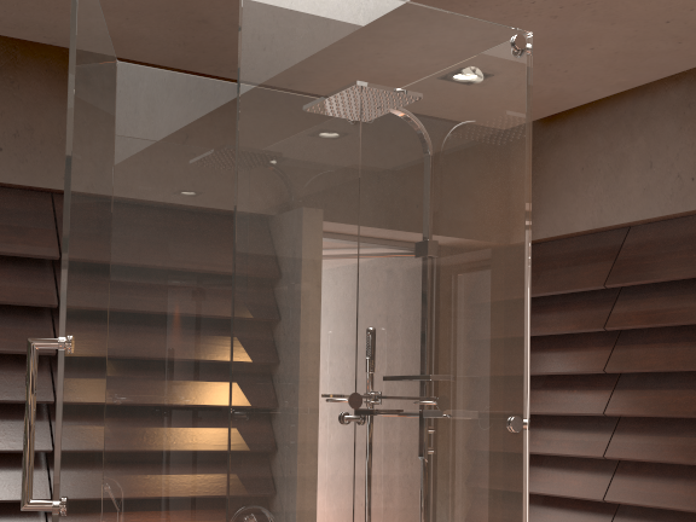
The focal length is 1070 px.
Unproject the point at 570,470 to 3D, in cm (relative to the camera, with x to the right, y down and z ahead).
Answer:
(104, 98, 497)

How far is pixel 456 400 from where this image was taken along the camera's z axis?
2.79 meters

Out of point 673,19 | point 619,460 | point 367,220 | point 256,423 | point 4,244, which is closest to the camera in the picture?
point 256,423

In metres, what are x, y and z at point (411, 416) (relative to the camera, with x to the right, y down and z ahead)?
(0.16, 0.40, 2.71)

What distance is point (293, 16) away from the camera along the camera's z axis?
2.66m

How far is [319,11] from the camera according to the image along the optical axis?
270cm

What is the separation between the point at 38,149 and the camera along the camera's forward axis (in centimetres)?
429

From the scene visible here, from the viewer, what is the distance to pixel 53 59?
437 centimetres

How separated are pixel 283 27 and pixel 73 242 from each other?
0.73 m

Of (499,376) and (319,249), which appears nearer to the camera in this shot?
(319,249)

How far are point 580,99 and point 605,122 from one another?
0.35m

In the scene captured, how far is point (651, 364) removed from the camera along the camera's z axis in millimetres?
4553

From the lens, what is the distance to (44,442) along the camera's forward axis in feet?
13.4

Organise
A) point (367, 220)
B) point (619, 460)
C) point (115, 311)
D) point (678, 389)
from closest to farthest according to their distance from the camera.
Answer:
point (367, 220) < point (115, 311) < point (678, 389) < point (619, 460)

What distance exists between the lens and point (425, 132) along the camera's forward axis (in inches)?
112

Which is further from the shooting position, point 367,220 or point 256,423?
point 367,220

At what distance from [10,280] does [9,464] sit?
715 mm

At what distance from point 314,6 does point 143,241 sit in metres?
1.01

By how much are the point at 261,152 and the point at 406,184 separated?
16.5 inches

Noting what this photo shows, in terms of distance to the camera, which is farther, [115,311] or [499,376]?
[115,311]

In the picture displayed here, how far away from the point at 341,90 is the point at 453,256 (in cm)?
52

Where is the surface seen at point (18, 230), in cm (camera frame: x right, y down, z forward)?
(-129, -12, 419)

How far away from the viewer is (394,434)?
8.80 ft
